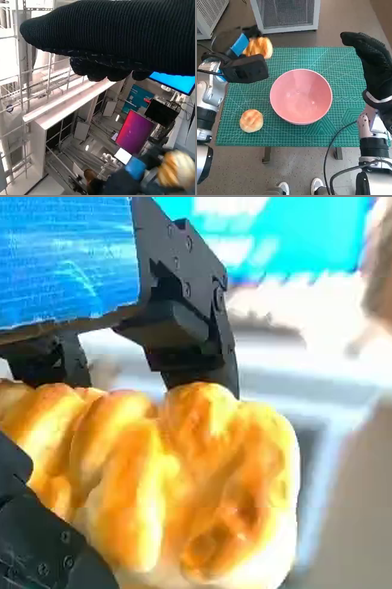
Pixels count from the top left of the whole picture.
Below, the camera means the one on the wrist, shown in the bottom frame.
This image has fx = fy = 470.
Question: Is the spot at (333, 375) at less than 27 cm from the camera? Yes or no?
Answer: No.

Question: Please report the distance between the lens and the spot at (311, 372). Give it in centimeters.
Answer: The spot at (311, 372) sits about 60.2 cm away.

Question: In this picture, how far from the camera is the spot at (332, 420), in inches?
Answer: The depth is 24.5 in.

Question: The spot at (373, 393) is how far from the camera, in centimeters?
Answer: Roughly 61.6 cm.

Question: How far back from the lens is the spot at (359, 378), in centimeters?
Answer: Estimated at 60.9 cm.

